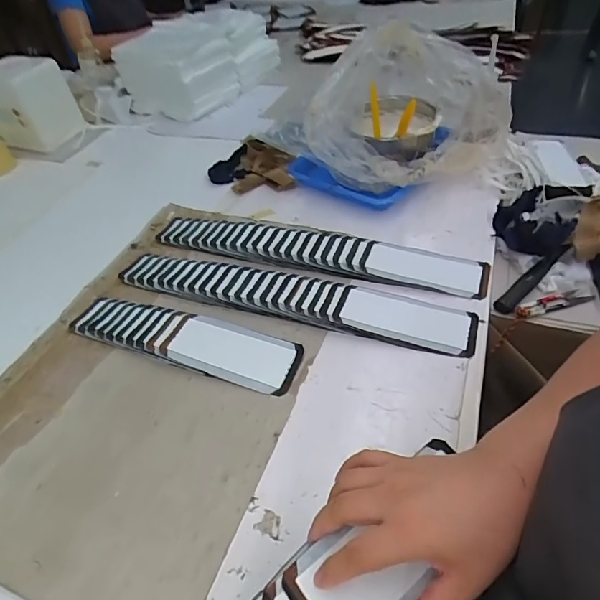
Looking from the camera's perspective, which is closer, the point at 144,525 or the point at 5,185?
the point at 144,525

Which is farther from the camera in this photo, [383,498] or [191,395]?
[191,395]

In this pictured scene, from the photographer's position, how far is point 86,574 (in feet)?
1.20

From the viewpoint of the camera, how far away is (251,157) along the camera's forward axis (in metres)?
0.84

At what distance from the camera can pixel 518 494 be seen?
0.852 ft

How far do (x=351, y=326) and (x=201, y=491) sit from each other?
240 mm

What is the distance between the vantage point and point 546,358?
0.56m

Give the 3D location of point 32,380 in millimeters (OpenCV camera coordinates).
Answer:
(-330, 100, 528)

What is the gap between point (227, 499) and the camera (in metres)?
0.40

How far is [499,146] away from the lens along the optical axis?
71.7cm

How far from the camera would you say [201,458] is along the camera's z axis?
0.43 metres

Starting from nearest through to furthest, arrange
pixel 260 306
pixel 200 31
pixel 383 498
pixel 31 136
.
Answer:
pixel 383 498 → pixel 260 306 → pixel 31 136 → pixel 200 31

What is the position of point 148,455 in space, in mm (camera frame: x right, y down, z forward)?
(-156, 160, 442)

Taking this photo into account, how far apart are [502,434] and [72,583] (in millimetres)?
369

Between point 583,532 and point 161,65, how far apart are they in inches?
42.62

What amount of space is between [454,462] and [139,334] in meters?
0.40

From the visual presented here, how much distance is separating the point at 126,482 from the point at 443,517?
1.019 feet

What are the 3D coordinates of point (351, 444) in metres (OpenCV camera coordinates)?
(0.051, 0.143, 0.425)

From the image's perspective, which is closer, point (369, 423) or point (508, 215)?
point (369, 423)

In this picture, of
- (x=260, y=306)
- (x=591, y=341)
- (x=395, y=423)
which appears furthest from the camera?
(x=260, y=306)

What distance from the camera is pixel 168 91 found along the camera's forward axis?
1.01m

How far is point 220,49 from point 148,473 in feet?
3.42

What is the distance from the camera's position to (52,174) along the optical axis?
37.68 inches
